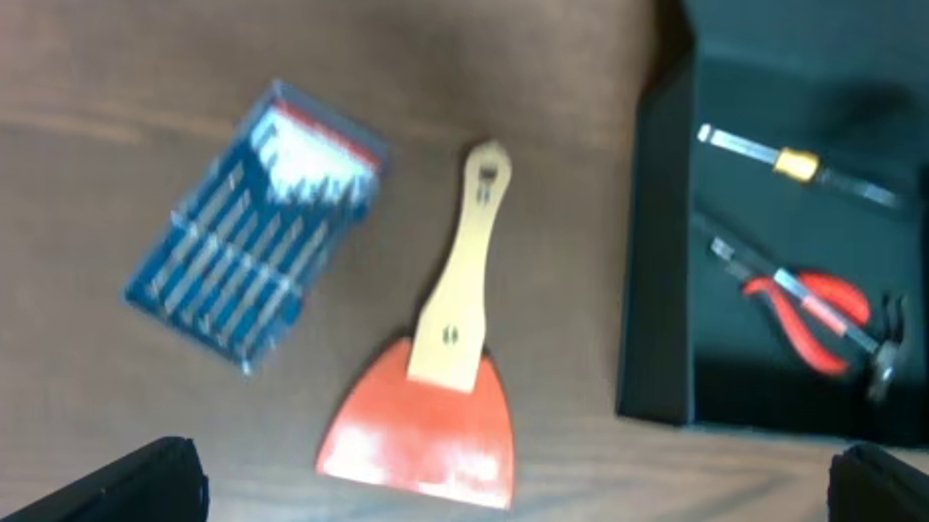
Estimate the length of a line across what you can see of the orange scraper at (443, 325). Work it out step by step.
Real size ≈ 17.8 cm
Endpoints: (412, 489), (479, 144)
Size in the image = √((479 - 412)² + (489 - 144)²) = 351 px
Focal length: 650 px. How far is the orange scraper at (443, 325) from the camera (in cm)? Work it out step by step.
Depth = focal length · real size / size in the image = 650 · 17.8 / 351 = 33.0 cm
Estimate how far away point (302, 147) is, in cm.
33.7
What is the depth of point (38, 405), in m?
0.293
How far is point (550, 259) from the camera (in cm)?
35.7
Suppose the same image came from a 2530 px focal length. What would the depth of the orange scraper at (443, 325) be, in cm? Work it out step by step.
Depth = focal length · real size / size in the image = 2530 · 17.8 / 351 = 128.3 cm
